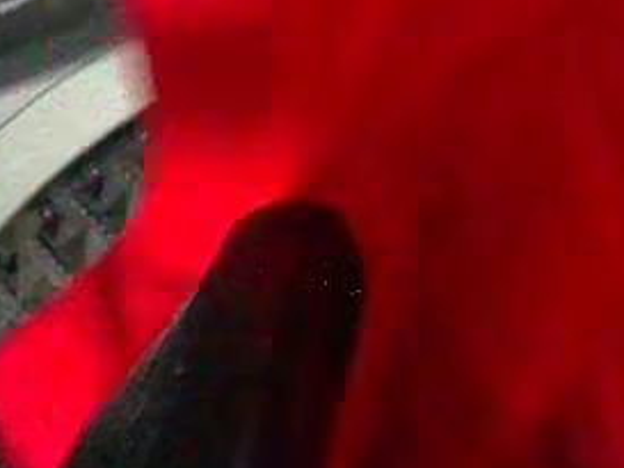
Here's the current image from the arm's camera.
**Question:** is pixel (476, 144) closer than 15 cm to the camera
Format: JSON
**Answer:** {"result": true}

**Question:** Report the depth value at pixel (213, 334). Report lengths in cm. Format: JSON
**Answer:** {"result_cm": 7.3}

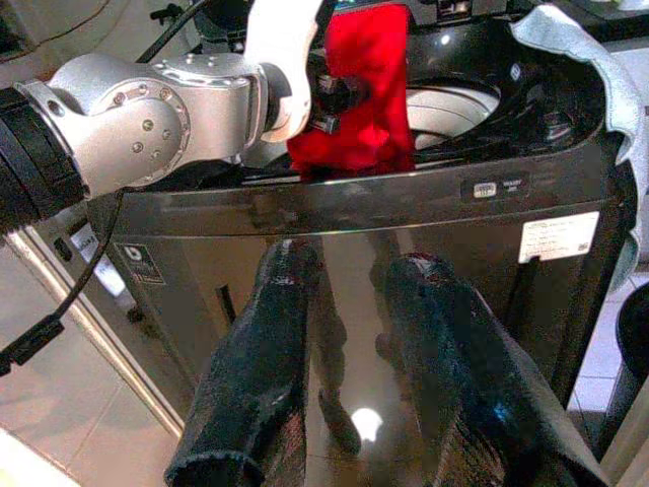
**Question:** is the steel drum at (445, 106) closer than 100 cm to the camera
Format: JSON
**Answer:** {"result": true}

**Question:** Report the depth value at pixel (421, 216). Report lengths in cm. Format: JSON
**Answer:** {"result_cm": 36.2}

